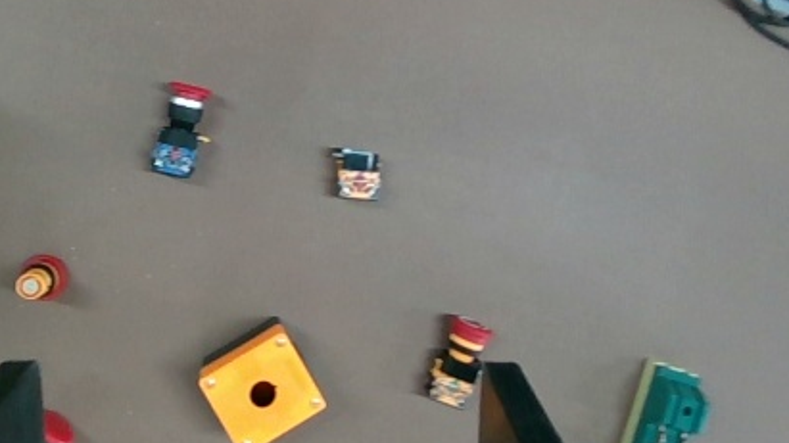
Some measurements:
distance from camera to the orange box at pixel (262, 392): 59.9 cm.
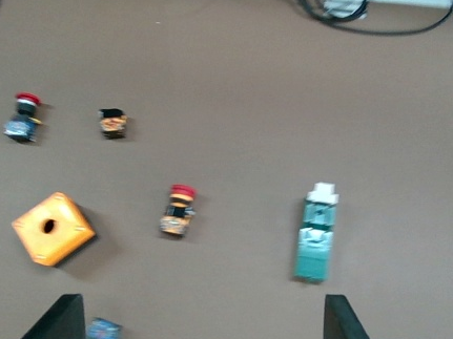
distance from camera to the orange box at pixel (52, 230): 57.6 cm.
